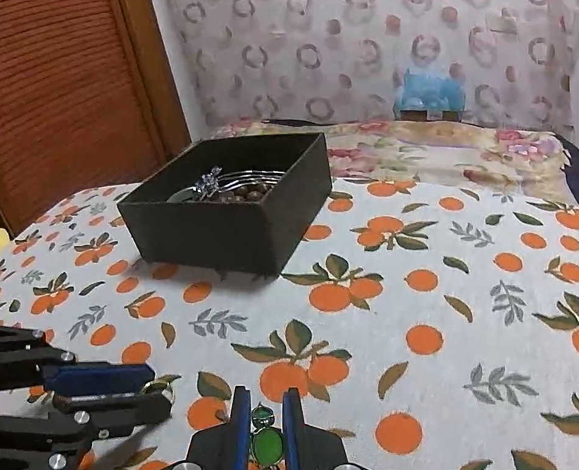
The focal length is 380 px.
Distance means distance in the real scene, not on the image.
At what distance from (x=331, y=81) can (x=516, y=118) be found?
1.034 meters

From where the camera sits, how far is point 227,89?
2223mm

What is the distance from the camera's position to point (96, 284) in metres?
0.288

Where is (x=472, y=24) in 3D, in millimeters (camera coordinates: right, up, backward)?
(938, 1137, -1575)

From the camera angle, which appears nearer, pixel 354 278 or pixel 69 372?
pixel 69 372

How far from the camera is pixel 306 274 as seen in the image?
249 millimetres

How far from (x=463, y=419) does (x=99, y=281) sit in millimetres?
287

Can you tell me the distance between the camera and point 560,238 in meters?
0.239

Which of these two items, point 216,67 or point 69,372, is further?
point 216,67

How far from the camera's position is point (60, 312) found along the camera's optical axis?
0.265m

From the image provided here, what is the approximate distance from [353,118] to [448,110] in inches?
22.03

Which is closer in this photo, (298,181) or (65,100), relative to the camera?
(298,181)

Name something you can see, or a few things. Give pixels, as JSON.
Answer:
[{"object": "green-stone chain necklace", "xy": [267, 444]}]

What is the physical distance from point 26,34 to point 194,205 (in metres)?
1.081

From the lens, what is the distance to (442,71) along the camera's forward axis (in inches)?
70.33

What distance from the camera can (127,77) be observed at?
1.235 meters

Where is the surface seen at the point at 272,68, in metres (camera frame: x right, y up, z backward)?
(-0.086, 0.986, -2.070)

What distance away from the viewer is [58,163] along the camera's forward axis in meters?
0.979
